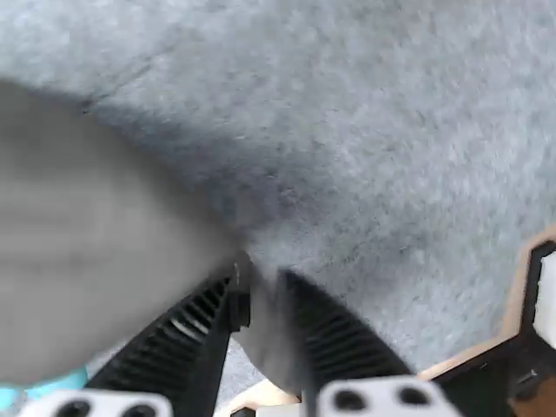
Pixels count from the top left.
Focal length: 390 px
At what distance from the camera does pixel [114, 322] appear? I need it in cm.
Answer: Roughly 23.4 cm from the viewpoint.
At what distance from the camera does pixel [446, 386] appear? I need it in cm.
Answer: Roughly 26.8 cm from the viewpoint.
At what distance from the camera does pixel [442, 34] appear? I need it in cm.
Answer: Roughly 21.4 cm from the viewpoint.
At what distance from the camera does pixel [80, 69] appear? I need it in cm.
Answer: Roughly 22.5 cm from the viewpoint.
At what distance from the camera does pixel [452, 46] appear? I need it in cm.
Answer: Roughly 21.6 cm from the viewpoint.
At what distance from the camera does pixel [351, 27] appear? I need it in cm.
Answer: Roughly 21.5 cm from the viewpoint.
